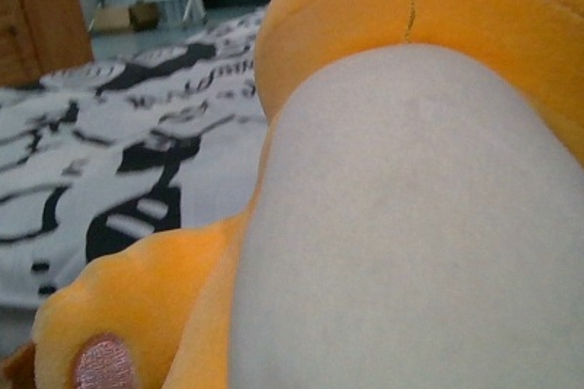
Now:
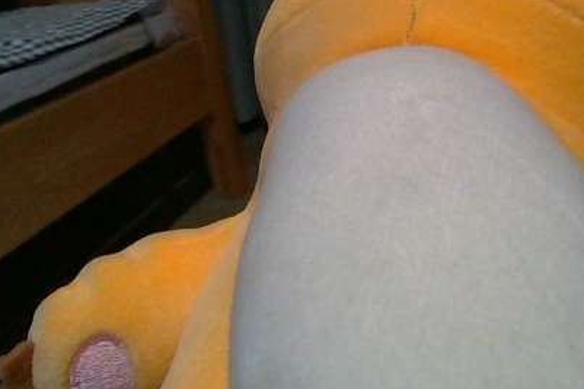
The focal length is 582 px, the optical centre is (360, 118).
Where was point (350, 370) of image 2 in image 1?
on the gripper
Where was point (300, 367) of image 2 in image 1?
on the gripper
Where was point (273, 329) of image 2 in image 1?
on the gripper
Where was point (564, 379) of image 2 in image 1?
on the gripper
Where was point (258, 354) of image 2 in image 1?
on the gripper
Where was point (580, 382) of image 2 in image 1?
on the gripper
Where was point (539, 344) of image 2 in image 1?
on the gripper
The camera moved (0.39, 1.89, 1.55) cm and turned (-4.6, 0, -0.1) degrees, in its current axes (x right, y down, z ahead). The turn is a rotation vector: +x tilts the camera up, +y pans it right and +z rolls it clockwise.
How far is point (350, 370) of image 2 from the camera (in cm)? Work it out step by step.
Match in image 1: it moves with the camera, so can't triangulate
Depth by eye ≈ 6.8 cm
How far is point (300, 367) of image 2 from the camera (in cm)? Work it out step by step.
Match in image 1: it moves with the camera, so can't triangulate
Depth by eye ≈ 7.2 cm
